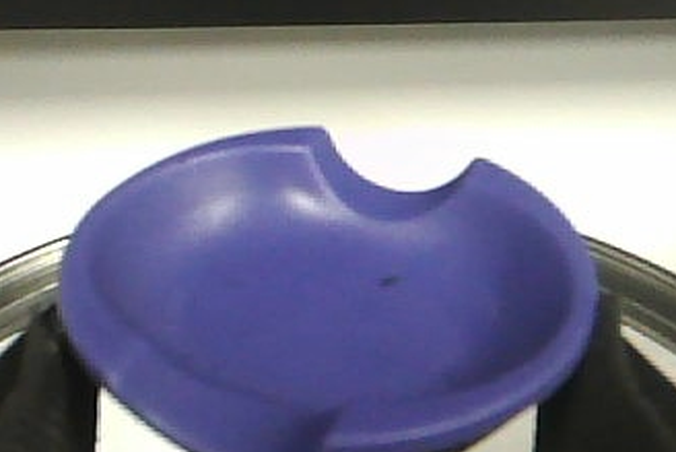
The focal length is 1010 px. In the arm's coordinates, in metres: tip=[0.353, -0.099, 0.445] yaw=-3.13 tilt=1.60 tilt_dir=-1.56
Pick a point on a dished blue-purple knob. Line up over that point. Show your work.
Dished blue-purple knob: pixel (326, 325)
Going straight down, the gripper lands at: (323, 376)
Offset right in the image ≈ 0.000 m
Offset up in the image ≈ 0.006 m
Image right, in the arm's axes = (cos(yaw), sin(yaw)) = (cos(-3.13), sin(-3.13)) = (-1.000, -0.012)
Image up, in the arm's axes = (-sin(yaw), cos(yaw)) = (0.012, -1.000)
Move = offset right × image right + offset up × image up = 0.000 × (-1.000, -0.012) + 0.006 × (0.012, -1.000) = (0.000, -0.006) m
Target = tip + move = (0.353, -0.099) + (0.000, -0.006) = (0.353, -0.105) m
Length of the move = √(0.000² + (-0.006)²) = 0.006 m
Lined up before the move (within 0.02 m)? 0.006 < 0.02, so yes
